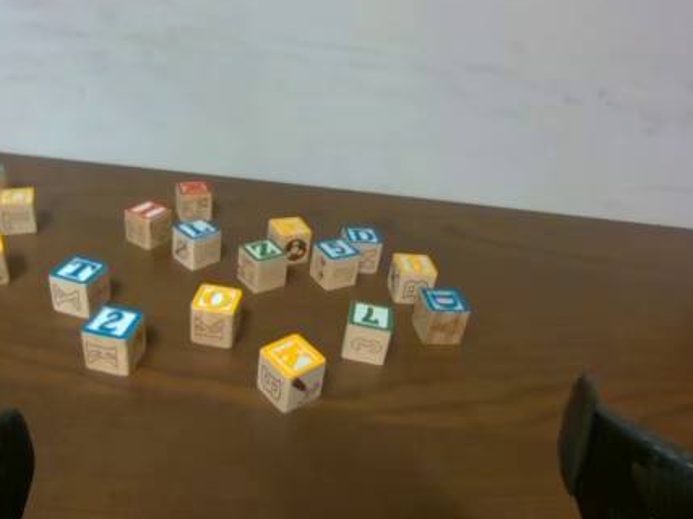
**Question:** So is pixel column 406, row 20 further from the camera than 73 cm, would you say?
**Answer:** No.

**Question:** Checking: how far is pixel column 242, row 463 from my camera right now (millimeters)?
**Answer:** 279 mm.

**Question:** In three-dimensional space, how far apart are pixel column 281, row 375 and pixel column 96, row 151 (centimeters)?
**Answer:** 42.2 cm.

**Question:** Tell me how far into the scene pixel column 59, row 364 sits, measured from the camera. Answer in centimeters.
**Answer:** 31.6 cm.

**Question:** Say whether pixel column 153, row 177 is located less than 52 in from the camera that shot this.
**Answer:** Yes.

